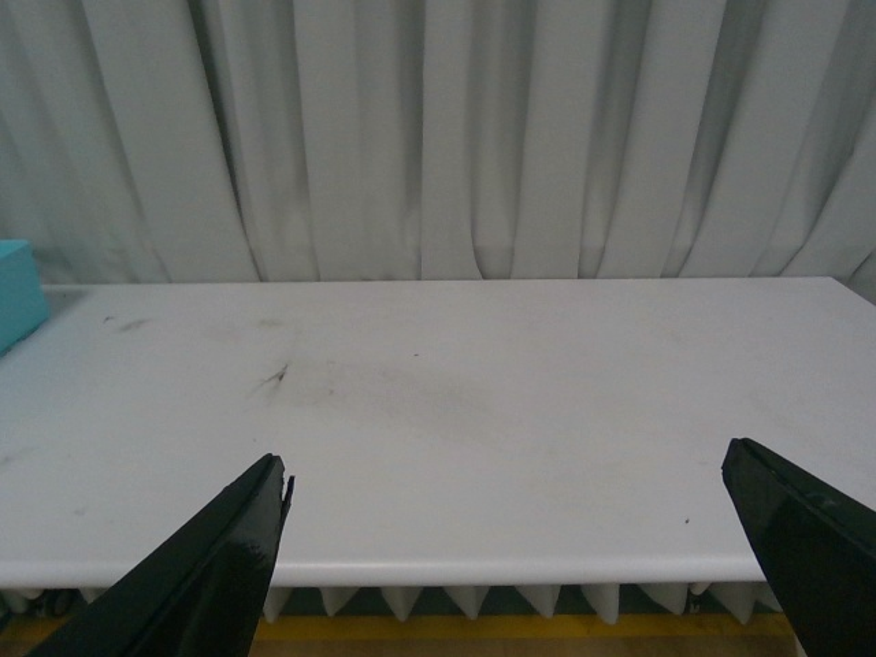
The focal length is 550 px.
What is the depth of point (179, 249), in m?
0.67
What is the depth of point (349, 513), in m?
0.42
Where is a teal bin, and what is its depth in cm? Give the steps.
Location: (29, 301)
Edge pixels: (24, 241), (24, 337)
Size in pixels = 337 - 241 = 96 px
Physical size ≈ 11.0 cm
Distance from the camera = focal length × physical size / size in pixels = 550 × 11.0 / 96 = 63.0 cm
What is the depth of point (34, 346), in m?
0.62
